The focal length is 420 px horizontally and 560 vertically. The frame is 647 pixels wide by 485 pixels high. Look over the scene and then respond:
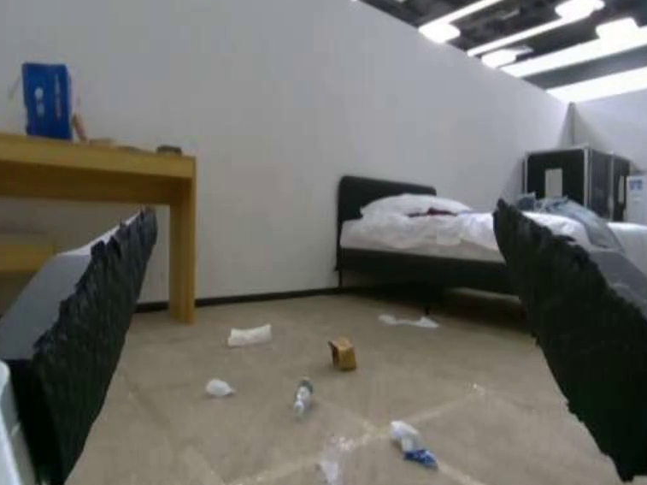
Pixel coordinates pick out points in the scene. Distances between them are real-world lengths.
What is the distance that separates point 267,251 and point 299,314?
605 millimetres

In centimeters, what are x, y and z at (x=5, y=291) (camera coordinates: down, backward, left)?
(20.8, -222.5, 179.6)

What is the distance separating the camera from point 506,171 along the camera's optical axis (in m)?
5.603

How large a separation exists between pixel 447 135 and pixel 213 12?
2899 millimetres

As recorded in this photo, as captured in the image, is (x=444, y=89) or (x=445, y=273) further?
(x=444, y=89)

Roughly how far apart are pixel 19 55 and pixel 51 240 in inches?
33.37

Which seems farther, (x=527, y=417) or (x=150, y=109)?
(x=150, y=109)

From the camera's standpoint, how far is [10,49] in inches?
88.11

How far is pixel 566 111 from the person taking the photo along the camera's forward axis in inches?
264.94

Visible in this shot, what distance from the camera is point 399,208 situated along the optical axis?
360.3 cm

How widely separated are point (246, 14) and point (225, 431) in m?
2.645

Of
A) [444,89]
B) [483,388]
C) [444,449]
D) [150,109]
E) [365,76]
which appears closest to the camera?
[444,449]

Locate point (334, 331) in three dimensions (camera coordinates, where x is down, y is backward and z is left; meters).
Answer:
(0.391, -2.483, -0.062)

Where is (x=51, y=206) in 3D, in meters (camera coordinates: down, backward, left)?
(-0.164, -2.415, 1.657)

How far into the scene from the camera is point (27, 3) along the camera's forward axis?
2.280 metres

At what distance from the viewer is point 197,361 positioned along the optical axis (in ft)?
6.123

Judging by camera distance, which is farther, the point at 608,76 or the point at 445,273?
the point at 608,76

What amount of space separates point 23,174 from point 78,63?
63.8cm

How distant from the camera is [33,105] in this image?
202.3cm

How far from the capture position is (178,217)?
2632 millimetres

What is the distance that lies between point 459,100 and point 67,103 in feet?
13.669

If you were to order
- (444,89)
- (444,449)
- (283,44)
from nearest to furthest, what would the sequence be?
(444,449) < (283,44) < (444,89)

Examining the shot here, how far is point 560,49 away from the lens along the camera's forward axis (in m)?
8.279
